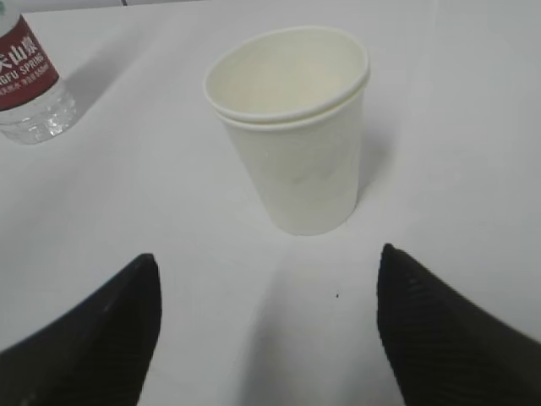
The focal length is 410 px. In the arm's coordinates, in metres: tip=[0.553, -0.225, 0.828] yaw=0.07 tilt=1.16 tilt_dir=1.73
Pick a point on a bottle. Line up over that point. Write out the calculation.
Bottle: pixel (36, 103)
Spot straight below the gripper: (300, 361)
Gap right in the picture ≈ -0.198 m
Gap up in the picture ≈ 0.215 m
Picture right, in the arm's axes = (cos(yaw), sin(yaw)) = (cos(0.07), sin(0.07)) = (0.998, 0.070)
Picture up, in the arm's axes = (-sin(yaw), cos(yaw)) = (-0.070, 0.998)
Move = gap right × picture right + gap up × picture up = -0.198 × (0.998, 0.070) + 0.215 × (-0.070, 0.998) = (-0.213, 0.201) m
Goal = tip + move = (0.553, -0.225) + (-0.213, 0.201) = (0.340, -0.024) m
Distance to move = √((-0.213)² + 0.201²) = 0.293 m
Lined up to begin with (within 0.02 m)? 0.293 ≥ 0.02, so no
